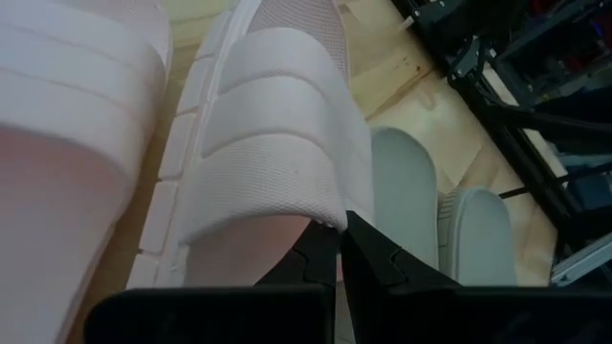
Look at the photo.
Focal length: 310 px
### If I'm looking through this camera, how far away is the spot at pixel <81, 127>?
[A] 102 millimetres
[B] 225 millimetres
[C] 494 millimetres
[A] 102 millimetres

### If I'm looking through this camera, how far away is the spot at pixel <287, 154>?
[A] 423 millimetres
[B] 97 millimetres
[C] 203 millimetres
[B] 97 millimetres

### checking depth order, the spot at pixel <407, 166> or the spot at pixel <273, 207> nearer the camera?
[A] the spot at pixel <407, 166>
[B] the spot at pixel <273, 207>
[B] the spot at pixel <273, 207>

